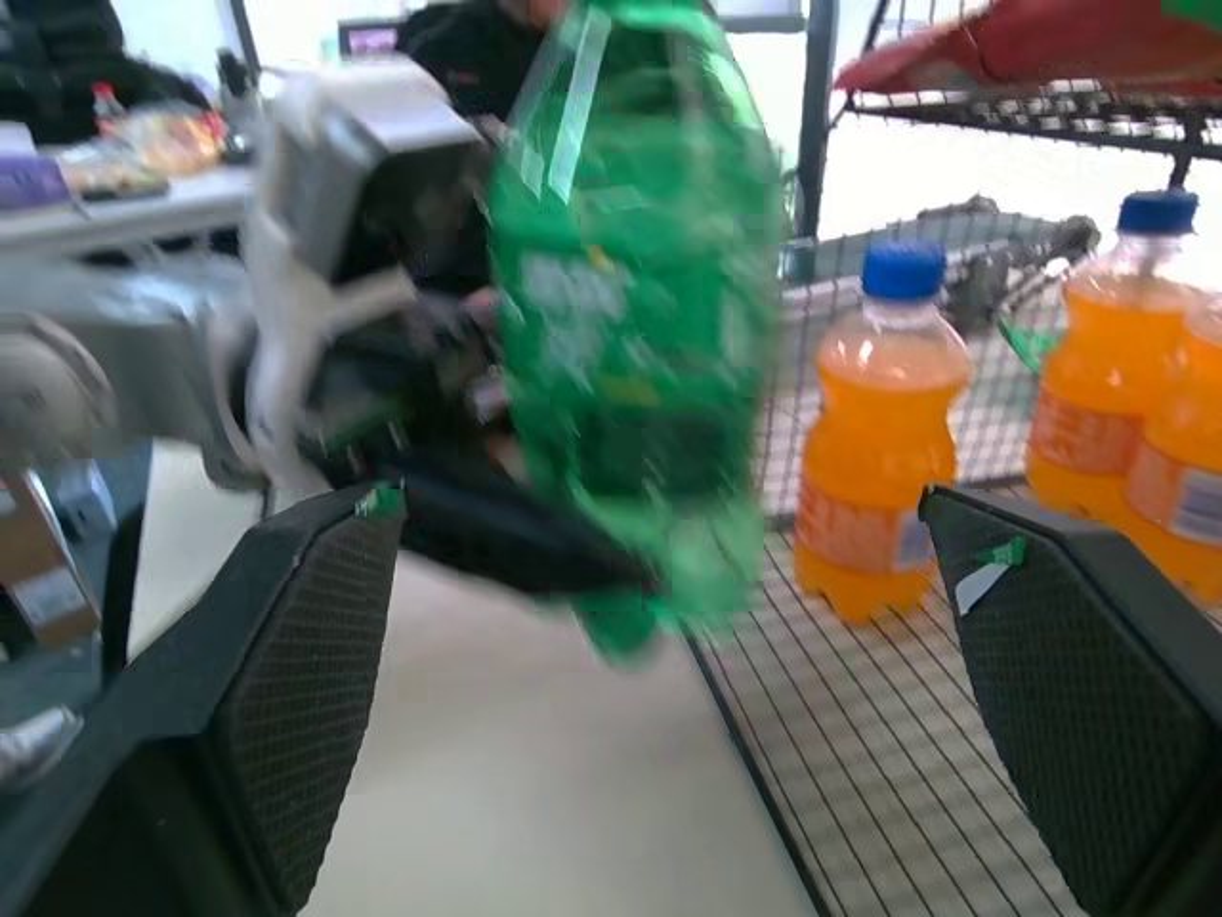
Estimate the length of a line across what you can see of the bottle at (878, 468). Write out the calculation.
True size ≈ 15.7 cm
Endpoints: (855, 623), (912, 244)
Size in pixels = √((912 - 855)² + (623 - 244)²) = 383 px
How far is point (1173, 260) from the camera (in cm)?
31.8
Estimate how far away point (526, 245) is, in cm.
15.1
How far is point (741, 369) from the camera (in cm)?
15.7
